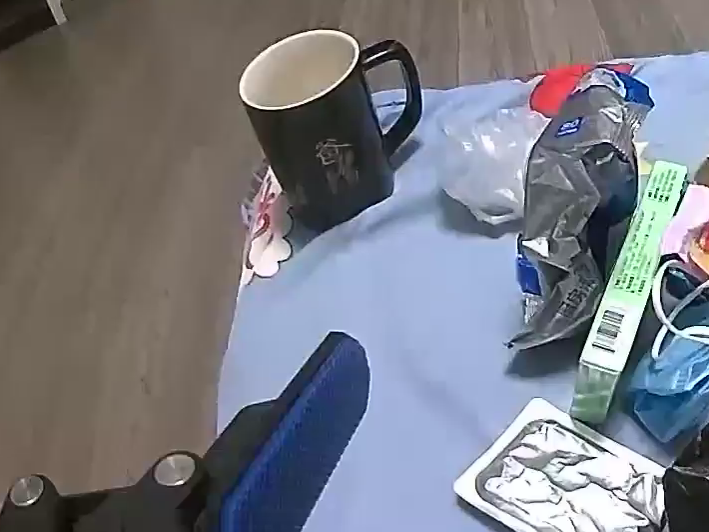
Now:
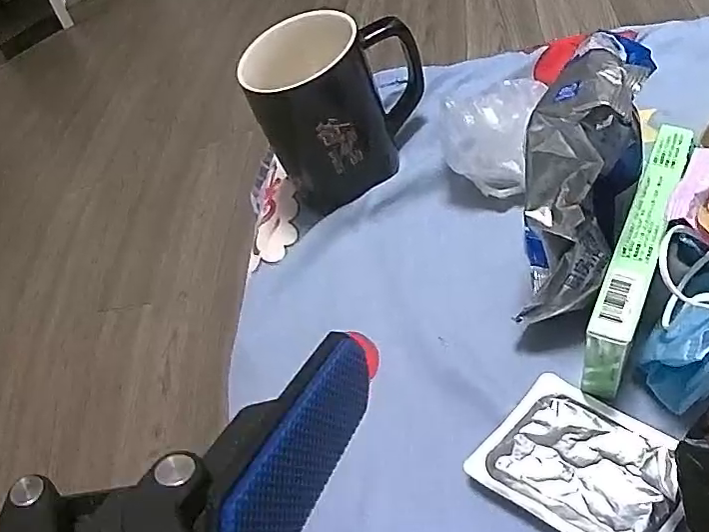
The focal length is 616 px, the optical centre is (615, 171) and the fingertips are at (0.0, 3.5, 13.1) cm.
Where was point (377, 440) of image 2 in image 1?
[367, 456]
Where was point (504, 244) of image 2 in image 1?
[497, 269]
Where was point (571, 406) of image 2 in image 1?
[560, 431]
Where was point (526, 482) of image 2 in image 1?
[515, 503]
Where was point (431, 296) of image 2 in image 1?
[424, 316]
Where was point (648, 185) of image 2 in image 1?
[642, 219]
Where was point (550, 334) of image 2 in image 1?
[541, 360]
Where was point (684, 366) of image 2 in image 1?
[672, 396]
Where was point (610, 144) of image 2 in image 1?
[608, 179]
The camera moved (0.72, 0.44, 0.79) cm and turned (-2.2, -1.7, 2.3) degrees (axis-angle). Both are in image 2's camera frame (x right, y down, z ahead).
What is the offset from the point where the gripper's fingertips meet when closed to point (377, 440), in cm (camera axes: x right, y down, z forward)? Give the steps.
Match in image 1: (367, 456)
Lens distortion: too large to triangulate
Depth by eye ≈ 27.6 cm
Right of the camera ≈ -12.1 cm
Down from the camera ≈ 13.7 cm
From the fingertips = (right, down, depth) - fingertips = (-12.1, 13.7, 27.6) - (0.0, 3.5, 13.1) = (-12.1, 10.2, 14.5) cm
If I closed now, would that point be between the fingertips? no
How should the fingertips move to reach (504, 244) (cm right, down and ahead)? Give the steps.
Match in image 1: (497, 269)
Lens distortion: too large to triangulate
Depth by eye ≈ 36.3 cm
Right of the camera = (x - centre x) × depth / focal length = (504 - 615) × 36.3 / 616 = -6.5 cm
Down from the camera = (y - centre y) × depth / focal length = (244 - 171) × 36.3 / 616 = 4.3 cm
From the fingertips = (right, down, depth) - fingertips = (-6.5, 4.3, 36.3) - (0.0, 3.5, 13.1) = (-6.5, 0.8, 23.2) cm
If I closed now, would that point be between the fingertips? no
